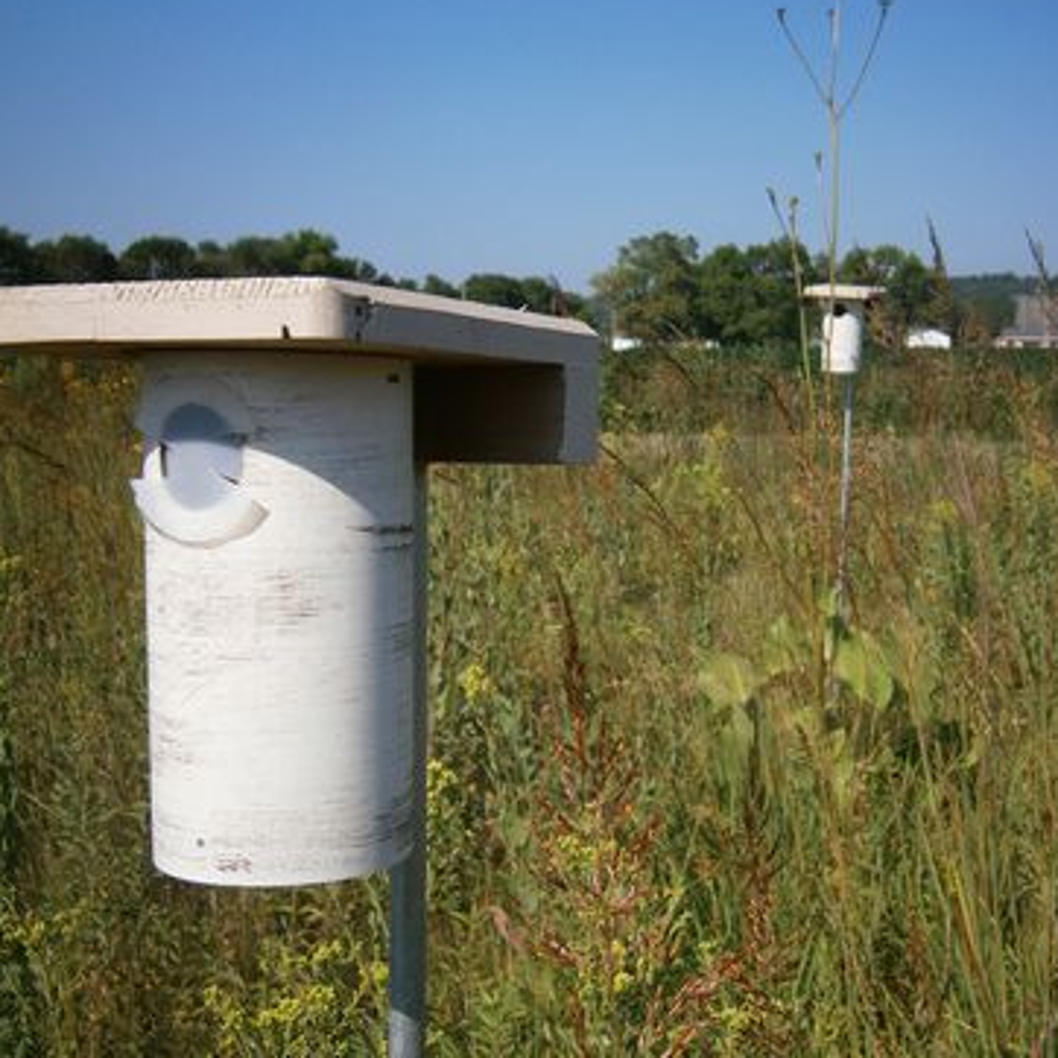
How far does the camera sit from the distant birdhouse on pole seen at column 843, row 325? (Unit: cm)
approximately 416.1 cm

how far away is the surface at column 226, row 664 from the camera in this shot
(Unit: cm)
approximately 176.7 cm

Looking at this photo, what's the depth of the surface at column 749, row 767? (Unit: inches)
approximately 103.5 in

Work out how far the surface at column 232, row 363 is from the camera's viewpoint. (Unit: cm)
approximately 176.9 cm

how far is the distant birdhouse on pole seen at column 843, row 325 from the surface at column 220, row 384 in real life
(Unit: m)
approximately 2.612 m

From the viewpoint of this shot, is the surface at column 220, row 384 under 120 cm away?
no

